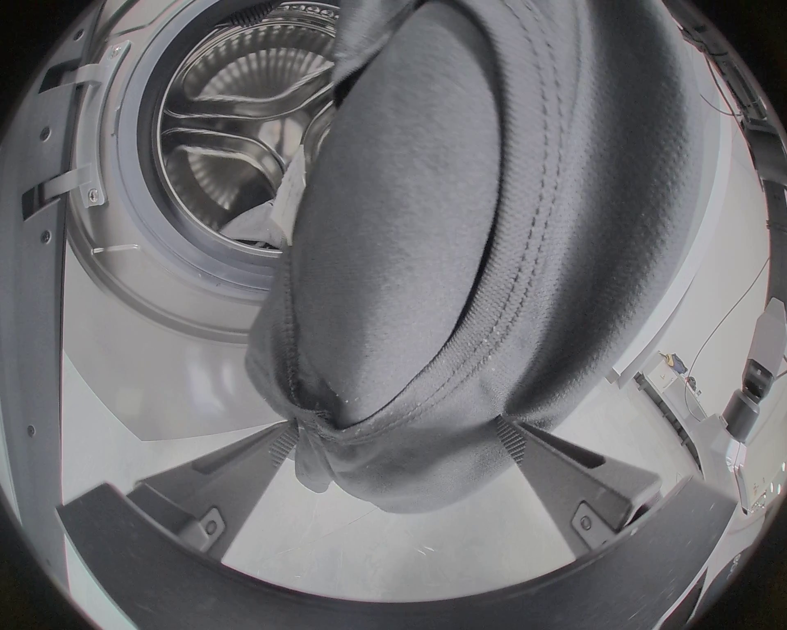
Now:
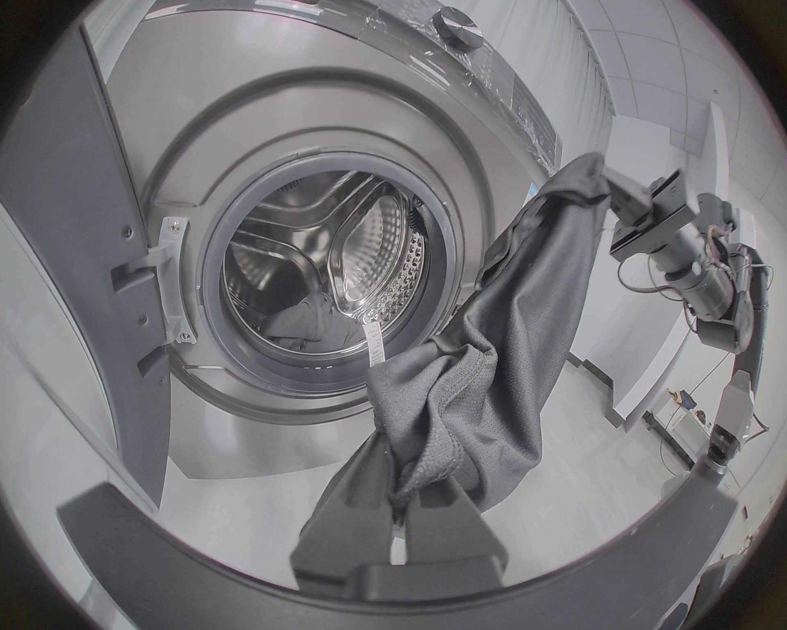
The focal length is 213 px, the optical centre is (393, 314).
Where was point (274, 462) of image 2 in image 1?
[236, 411]
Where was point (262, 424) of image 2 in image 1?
[202, 347]
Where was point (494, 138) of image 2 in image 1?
out of view
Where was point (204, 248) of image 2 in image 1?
moved
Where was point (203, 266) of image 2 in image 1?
moved
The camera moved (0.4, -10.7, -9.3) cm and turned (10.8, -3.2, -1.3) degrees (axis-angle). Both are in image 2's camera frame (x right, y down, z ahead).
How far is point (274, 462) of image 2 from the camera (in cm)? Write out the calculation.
Same point in image 1: (236, 411)
Lens distortion: too large to triangulate
Estimated depth ≈ 35.4 cm
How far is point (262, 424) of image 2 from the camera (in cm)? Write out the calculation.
Same point in image 1: (202, 347)
Lens distortion: too large to triangulate
Estimated depth ≈ 28.1 cm
